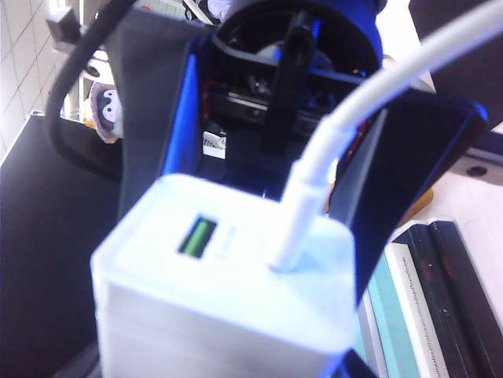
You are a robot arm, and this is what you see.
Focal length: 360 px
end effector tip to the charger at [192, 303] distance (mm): 43
